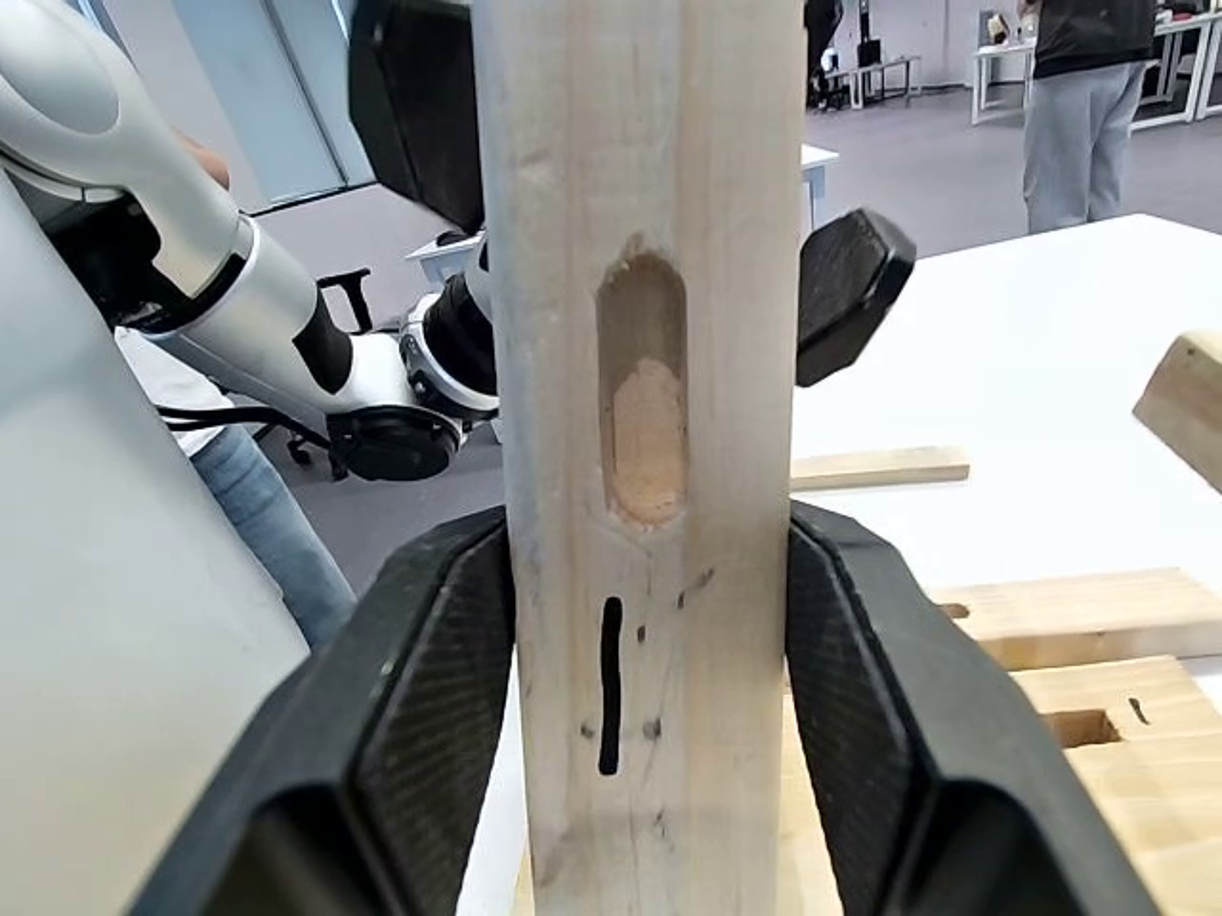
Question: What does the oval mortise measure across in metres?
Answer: 0.011 m

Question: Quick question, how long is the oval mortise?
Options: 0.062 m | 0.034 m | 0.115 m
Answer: 0.034 m

